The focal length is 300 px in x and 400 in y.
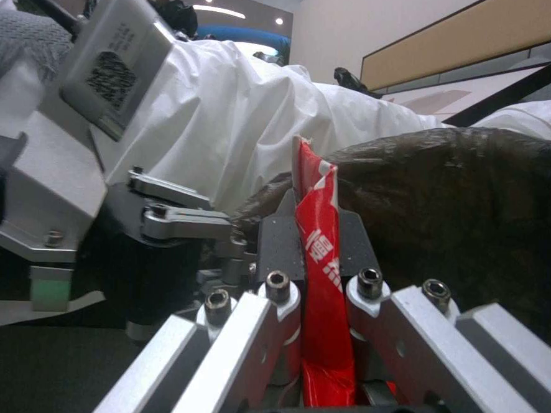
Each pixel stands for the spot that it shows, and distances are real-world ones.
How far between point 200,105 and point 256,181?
0.361 ft

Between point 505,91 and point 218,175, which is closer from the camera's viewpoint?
point 218,175

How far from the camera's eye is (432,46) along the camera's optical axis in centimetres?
168.2

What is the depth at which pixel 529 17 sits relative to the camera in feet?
3.936

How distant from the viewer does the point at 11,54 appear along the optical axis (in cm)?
38.6

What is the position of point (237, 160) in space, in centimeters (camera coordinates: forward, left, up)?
(42.0, 5.2, 4.8)

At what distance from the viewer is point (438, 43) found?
5.376 ft

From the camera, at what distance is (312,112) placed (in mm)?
444

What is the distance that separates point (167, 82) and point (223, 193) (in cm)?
14.1

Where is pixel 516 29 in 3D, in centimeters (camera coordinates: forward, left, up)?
(124.4, -101.0, 55.6)

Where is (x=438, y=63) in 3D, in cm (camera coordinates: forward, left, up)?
(162.6, -88.8, 58.6)

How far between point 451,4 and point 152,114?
1775 mm

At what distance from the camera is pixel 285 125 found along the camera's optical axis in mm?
426

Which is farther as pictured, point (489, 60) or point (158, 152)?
point (489, 60)

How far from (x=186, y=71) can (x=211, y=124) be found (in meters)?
0.074

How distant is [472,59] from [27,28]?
167.4 cm

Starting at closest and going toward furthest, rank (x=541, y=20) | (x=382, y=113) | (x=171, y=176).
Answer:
(x=171, y=176), (x=382, y=113), (x=541, y=20)

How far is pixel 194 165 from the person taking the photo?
406 mm

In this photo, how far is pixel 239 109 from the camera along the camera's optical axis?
0.428 meters

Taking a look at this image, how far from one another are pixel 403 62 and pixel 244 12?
11.940ft

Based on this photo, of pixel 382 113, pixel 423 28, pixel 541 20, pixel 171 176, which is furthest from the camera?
pixel 423 28

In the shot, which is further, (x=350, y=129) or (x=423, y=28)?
(x=423, y=28)

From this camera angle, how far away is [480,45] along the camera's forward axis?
4.567 feet
